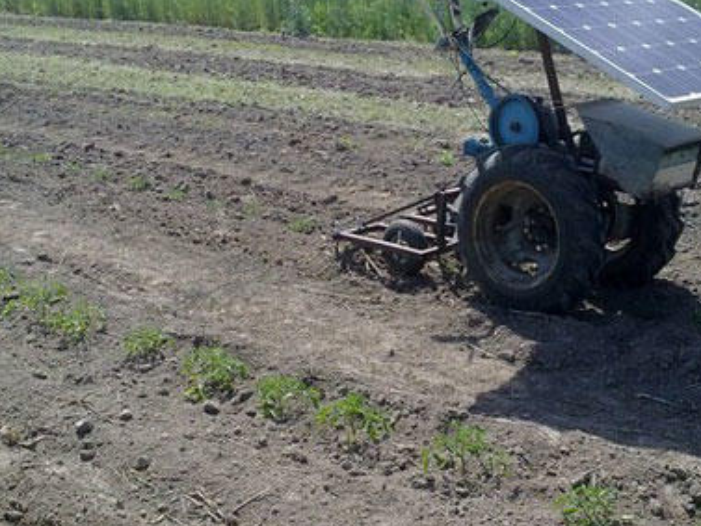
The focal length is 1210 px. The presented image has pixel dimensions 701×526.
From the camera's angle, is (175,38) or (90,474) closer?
(90,474)

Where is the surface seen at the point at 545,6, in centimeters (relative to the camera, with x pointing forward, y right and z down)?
(711, 116, -152)

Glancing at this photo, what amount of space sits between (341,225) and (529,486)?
169 inches

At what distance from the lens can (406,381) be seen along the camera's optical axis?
264 inches

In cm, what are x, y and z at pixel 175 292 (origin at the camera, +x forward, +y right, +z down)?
(818, -117, 20)

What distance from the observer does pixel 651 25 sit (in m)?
7.54

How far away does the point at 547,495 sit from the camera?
5.41m

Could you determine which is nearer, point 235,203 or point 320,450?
point 320,450

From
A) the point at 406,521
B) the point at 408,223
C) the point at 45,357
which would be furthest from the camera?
the point at 408,223

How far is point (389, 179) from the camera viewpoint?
1074 centimetres

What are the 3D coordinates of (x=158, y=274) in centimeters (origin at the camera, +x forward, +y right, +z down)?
(856, -134, 8)

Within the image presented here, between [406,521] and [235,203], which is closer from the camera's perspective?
[406,521]

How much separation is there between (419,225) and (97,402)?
286 cm

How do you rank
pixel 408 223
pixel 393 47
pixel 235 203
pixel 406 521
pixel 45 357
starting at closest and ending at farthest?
1. pixel 406 521
2. pixel 45 357
3. pixel 408 223
4. pixel 235 203
5. pixel 393 47

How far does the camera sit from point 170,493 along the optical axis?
5.56 metres

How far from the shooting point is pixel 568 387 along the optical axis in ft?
21.6

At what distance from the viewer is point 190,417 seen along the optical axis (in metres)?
6.30

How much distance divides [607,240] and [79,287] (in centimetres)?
352

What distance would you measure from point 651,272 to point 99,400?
3611mm

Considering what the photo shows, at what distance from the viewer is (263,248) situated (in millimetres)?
9122

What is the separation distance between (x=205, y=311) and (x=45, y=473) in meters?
2.24

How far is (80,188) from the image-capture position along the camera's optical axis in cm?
1078

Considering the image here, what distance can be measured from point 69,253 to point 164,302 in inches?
53.8
